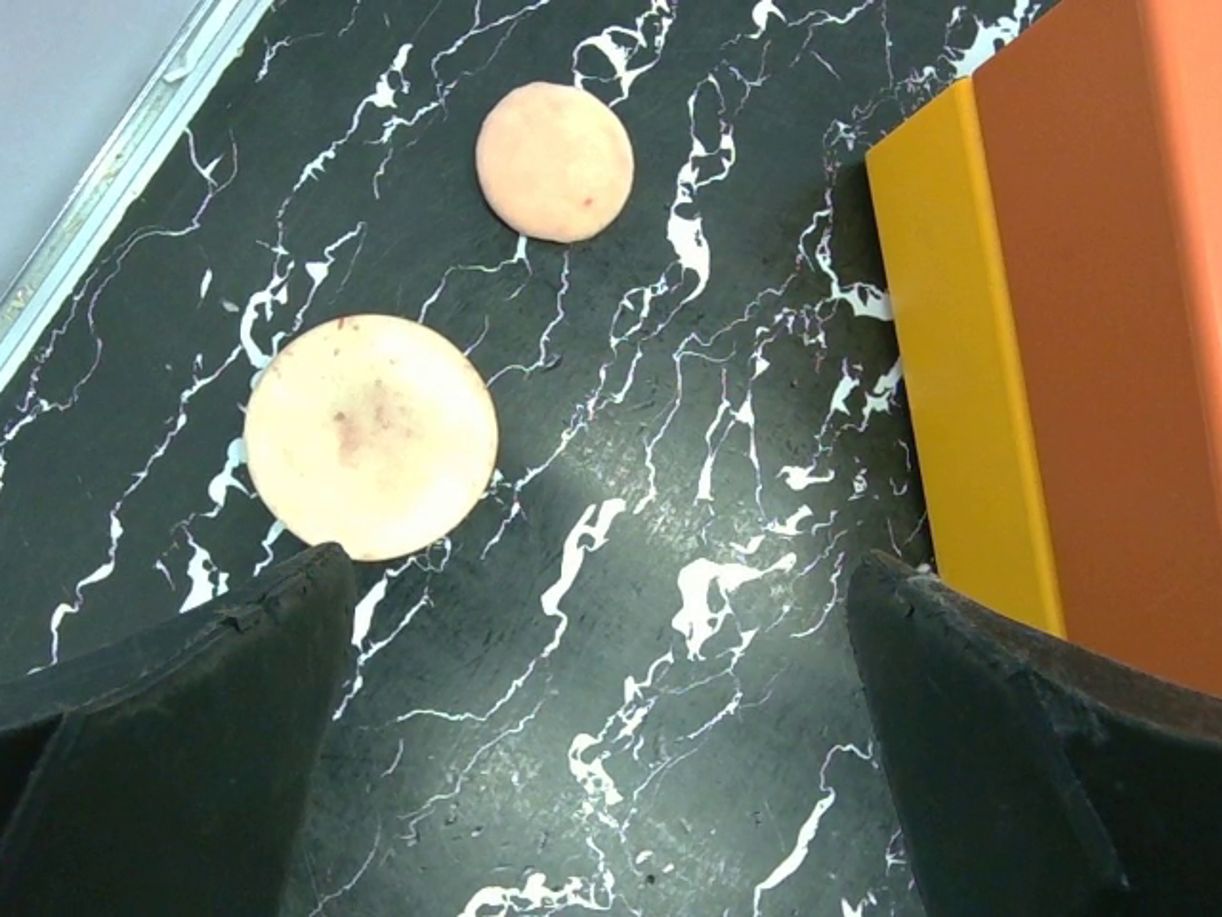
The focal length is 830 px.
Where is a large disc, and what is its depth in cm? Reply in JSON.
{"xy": [373, 434], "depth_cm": 29.4}
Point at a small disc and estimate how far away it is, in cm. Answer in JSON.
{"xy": [554, 163], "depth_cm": 30.3}
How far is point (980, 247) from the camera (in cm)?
27.0
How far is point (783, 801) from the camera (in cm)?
33.5
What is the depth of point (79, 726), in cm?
7.2
